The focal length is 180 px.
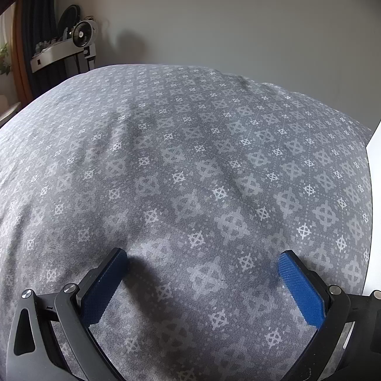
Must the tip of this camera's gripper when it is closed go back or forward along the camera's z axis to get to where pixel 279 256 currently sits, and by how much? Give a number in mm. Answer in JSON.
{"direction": "back", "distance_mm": 25}

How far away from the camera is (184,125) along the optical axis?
191mm

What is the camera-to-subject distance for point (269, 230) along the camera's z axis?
11.5 cm

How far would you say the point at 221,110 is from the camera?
21.4 centimetres

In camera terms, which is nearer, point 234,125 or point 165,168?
point 165,168

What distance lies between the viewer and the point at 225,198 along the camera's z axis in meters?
0.131

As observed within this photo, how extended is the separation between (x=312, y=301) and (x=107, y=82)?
1.530 feet

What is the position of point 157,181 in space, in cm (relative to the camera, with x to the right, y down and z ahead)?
(-2.6, -0.7, 14.3)

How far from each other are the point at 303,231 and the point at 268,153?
0.274ft

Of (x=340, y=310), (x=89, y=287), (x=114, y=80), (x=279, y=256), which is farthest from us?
(x=114, y=80)

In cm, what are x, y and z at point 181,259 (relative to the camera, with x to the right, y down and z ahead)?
(-0.6, 4.2, 10.7)

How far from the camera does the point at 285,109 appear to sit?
0.229 metres

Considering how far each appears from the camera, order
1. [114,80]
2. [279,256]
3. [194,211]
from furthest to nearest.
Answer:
[114,80] → [194,211] → [279,256]

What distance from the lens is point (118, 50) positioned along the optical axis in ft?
3.377

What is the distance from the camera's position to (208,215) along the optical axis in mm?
123

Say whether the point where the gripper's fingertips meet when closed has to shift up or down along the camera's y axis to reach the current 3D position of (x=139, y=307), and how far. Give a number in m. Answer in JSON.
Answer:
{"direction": "down", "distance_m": 0.029}

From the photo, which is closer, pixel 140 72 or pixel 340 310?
pixel 340 310

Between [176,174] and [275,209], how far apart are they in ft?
0.267

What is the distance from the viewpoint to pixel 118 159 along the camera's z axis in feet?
0.525

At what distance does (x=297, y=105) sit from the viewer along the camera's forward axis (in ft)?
0.794

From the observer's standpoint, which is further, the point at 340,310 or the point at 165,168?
the point at 165,168

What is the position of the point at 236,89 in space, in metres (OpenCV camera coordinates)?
(0.073, -0.167, 0.262)

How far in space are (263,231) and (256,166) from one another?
2.43 inches

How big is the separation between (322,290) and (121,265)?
0.367 ft

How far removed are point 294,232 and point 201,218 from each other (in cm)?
6.8

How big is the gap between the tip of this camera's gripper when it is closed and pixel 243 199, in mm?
46

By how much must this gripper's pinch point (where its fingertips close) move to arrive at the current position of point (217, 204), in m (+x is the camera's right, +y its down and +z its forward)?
(0.010, -0.032, 0.001)
